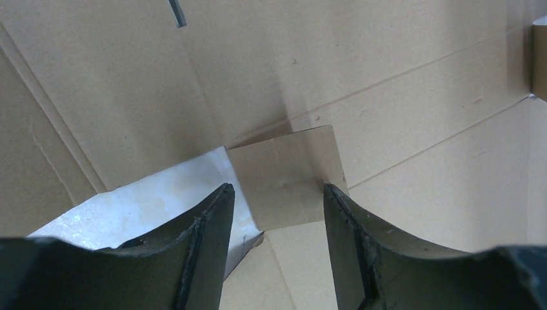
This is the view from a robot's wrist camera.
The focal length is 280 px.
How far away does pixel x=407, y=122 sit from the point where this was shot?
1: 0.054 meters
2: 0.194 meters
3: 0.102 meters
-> 2
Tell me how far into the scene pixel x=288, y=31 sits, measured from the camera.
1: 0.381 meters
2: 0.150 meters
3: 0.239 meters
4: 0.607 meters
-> 2
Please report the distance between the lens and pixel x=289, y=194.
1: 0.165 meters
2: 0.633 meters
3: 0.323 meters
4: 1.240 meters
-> 1
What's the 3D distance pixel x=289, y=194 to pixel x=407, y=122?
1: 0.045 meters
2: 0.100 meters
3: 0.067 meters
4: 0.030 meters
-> 2
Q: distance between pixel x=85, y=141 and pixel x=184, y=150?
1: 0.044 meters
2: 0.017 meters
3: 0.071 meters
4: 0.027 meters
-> 1
